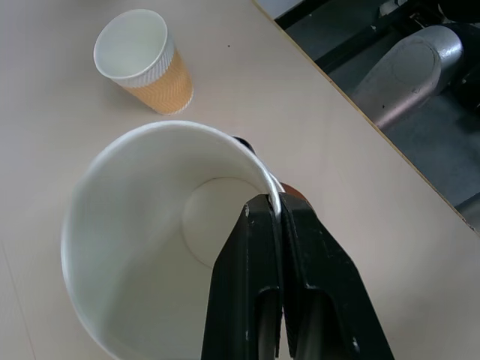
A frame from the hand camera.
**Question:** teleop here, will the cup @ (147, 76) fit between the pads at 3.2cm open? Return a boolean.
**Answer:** False

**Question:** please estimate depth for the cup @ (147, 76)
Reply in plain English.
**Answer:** It's about 26.1cm away.

